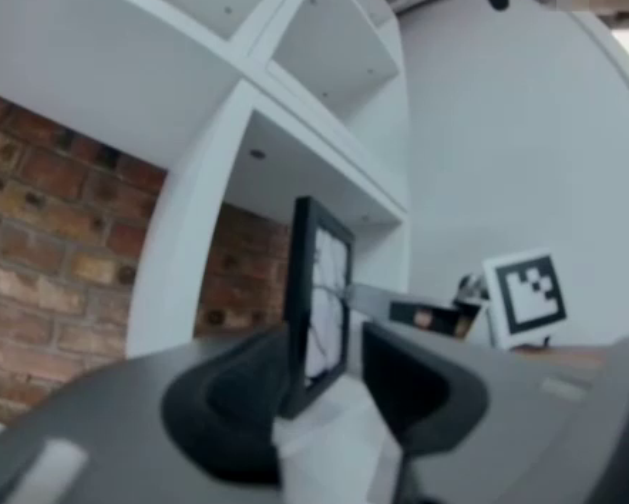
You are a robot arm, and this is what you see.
Q: Which is further off, point (185, 302) or point (214, 301)? Tell me briefly.
A: Point (214, 301) is more distant.
Q: point (300, 315) further from lens than point (520, 177)
A: No.
Q: How far from the camera would you say point (474, 79) is, in centimeters? Tell me briefly.
A: About 49.1 cm from the camera.
